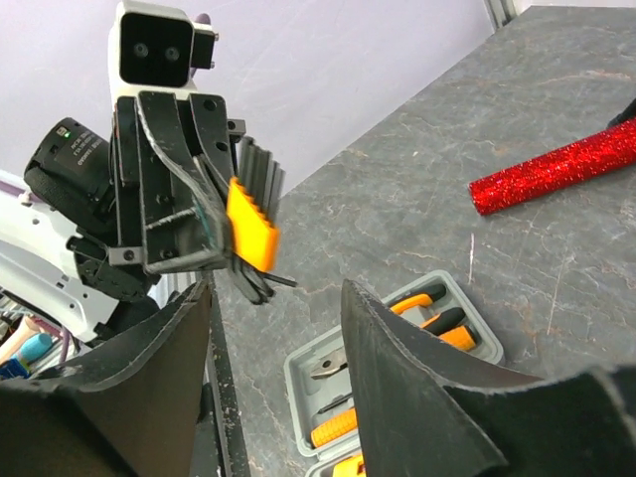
camera-to-surface at (18, 96) distance	62 centimeters.
camera-to-surface at (183, 226) distance	21 centimeters.
camera-to-surface at (175, 56) distance	25 centimeters.
camera-to-surface at (309, 133) distance	81 centimeters.
camera-to-surface at (102, 262) distance	33 centimeters.
camera-to-surface at (426, 53) distance	81 centimeters.
the surface at (446, 143) distance from viewpoint	62 centimeters.
